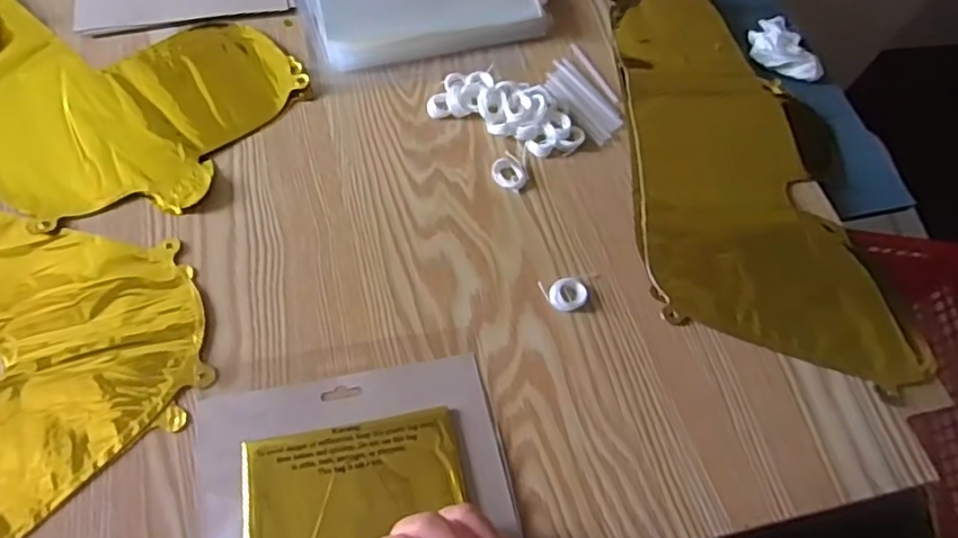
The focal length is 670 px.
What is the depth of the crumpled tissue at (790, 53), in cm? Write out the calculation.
Endpoints: (759, 21), (817, 81)
Physical span ≈ 8.2 cm
Apparent span = √((817 - 759)² + (81 - 21)²) = 83 px
Depth = focal length · physical span / apparent span = 670 · 8.2 / 83 = 66.2 cm
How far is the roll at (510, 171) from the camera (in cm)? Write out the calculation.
Endpoints: (510, 154), (510, 191)
Physical span ≈ 3.1 cm
Apparent span = 191 - 154 = 37 px
Depth = focal length · physical span / apparent span = 670 · 3.1 / 37 = 56.1 cm
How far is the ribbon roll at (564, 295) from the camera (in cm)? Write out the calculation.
Endpoints: (543, 292), (590, 292)
Physical span ≈ 3.5 cm
Apparent span = 590 - 543 = 47 px
Depth = focal length · physical span / apparent span = 670 · 3.5 / 47 = 49.9 cm
